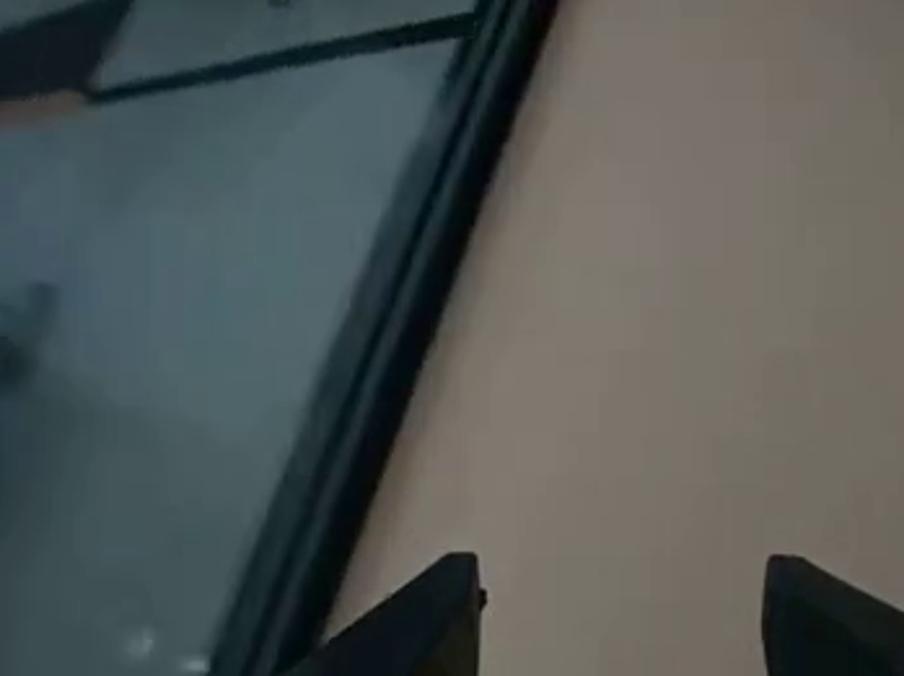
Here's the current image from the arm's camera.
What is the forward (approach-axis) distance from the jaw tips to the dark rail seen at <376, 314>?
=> Roughly 205 millimeters
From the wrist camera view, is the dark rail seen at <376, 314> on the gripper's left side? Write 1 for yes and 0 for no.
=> 1
